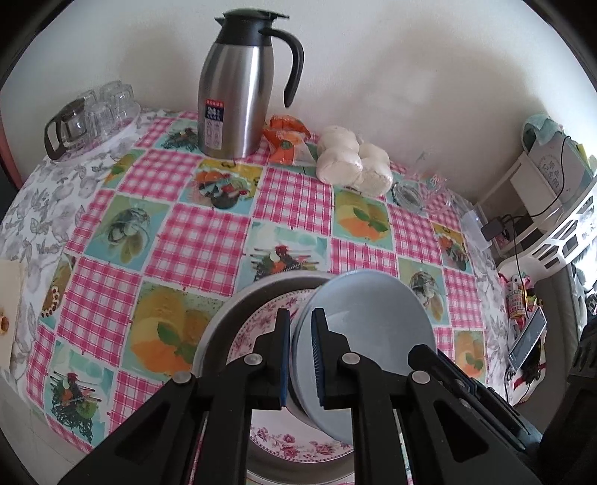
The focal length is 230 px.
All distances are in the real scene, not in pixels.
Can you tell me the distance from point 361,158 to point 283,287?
0.304 m

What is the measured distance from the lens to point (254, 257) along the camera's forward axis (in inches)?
11.83

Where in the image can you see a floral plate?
(261,332)

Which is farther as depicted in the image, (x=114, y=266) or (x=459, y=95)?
(x=459, y=95)

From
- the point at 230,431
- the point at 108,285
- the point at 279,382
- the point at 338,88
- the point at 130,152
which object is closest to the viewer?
the point at 230,431

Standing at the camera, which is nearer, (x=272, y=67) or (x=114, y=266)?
(x=114, y=266)

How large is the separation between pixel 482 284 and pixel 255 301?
0.524 meters

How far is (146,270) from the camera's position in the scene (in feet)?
0.816

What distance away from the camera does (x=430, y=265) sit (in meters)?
0.382

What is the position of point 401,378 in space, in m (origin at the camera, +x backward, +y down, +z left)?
(-0.070, 0.045, -0.039)

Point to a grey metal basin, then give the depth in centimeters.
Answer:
[227,317], 19.3 centimeters

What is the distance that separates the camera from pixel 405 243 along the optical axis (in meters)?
0.387

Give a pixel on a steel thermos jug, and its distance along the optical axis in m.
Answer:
(234, 93), 0.273 m

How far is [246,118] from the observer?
0.324 metres

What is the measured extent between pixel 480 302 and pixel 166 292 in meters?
0.585

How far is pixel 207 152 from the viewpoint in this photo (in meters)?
0.368

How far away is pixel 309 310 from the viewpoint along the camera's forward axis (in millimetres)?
128

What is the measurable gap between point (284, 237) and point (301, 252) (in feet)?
0.104

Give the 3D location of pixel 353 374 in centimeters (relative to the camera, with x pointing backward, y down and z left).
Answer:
(-7.1, 4.1, -2.0)

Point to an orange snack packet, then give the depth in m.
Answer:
[287,140], 0.375 m

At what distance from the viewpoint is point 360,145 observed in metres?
0.405
